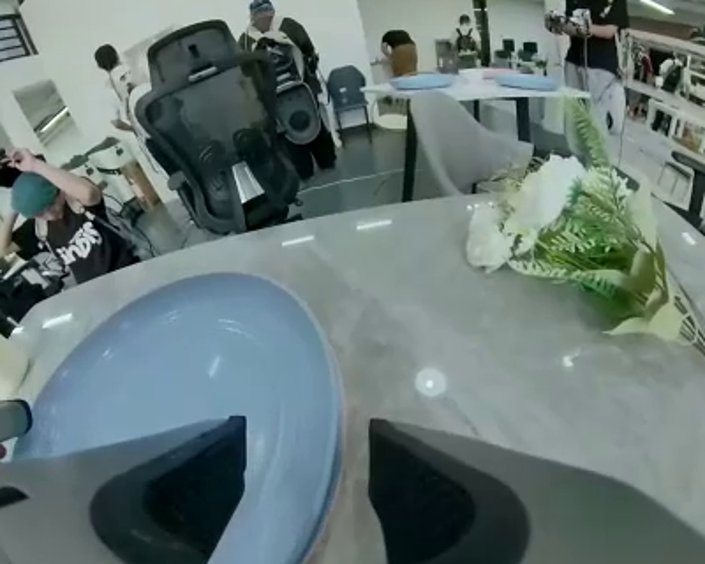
Input: Where along the depth axis is point 341,67, counting from the camera, in centimetres? Leave out the unit.
Output: 257.3
Input: What distance separates the blue plate near 173,365 from point 474,325, in centimetres? Leave out the unit.
Output: 21.3
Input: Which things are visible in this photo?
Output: The photo shows blue plates, a bouquet of white flowers with green leaves, tables, chairs, several people and the jaws of a gripper.
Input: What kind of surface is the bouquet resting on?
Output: A glossy grey tabletop
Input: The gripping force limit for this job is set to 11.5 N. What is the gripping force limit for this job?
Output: 11.5 N
Input: Which is further into the scene, the blue plate near 173,365 or point 386,460?
Output: blue plate near 173,365
Input: Please compute the straight-line distance between point 399,230 and point 386,460. [centimetres] Leave out the unit.
Output: 22.5
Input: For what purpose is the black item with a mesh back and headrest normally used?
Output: Sitting at a desk
